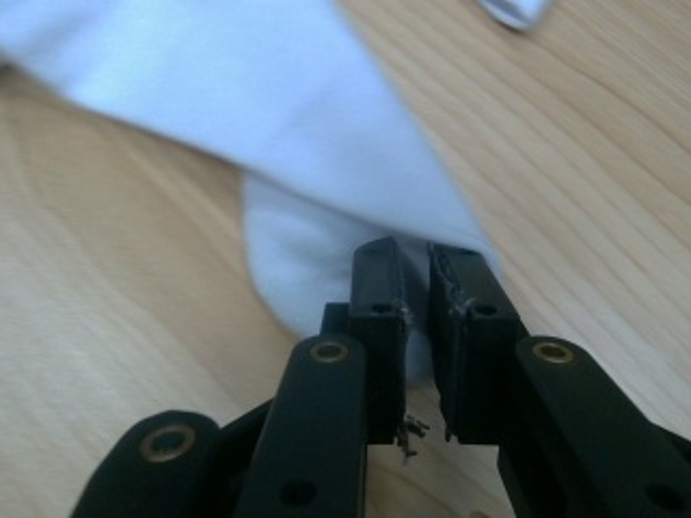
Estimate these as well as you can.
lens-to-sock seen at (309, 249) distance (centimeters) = 9.8
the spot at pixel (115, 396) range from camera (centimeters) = 10.5
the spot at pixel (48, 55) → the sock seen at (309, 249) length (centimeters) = 8.2
